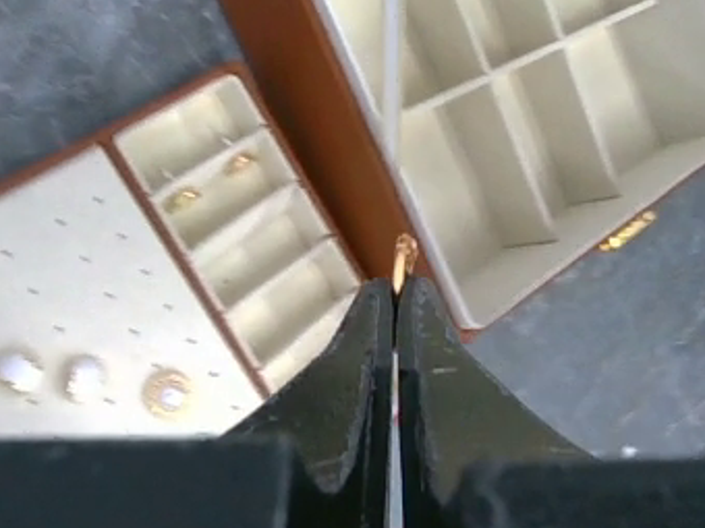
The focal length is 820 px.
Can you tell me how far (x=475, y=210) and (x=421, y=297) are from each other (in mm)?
254

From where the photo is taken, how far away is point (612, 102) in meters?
0.44

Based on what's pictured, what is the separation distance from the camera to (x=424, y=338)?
11.2 cm

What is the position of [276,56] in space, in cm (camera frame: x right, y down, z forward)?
(-2.9, -8.1, 31.6)

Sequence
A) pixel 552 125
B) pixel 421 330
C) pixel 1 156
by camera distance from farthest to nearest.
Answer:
pixel 552 125
pixel 1 156
pixel 421 330

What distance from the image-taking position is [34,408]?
26.4 centimetres

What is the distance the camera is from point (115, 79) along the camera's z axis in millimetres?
307

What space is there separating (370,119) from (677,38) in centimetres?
22.0

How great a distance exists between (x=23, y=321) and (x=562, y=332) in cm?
25.9

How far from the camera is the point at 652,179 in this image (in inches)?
15.49

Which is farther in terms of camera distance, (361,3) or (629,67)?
(629,67)

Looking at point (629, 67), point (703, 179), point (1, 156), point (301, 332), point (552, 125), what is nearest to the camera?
point (1, 156)

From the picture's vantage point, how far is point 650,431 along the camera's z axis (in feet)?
1.45

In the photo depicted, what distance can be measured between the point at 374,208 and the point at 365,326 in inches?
7.66

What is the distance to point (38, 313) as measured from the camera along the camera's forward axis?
26.7 centimetres

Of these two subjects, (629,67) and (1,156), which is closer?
(1,156)

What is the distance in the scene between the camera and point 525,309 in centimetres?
40.2

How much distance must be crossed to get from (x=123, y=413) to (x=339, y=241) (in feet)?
0.33

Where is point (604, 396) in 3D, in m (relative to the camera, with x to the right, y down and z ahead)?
(0.132, 0.069, 0.426)

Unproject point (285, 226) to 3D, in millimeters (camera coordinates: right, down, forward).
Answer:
(-26, -15, 325)

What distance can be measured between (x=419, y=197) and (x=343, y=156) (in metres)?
0.07

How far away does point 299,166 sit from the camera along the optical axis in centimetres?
31.8
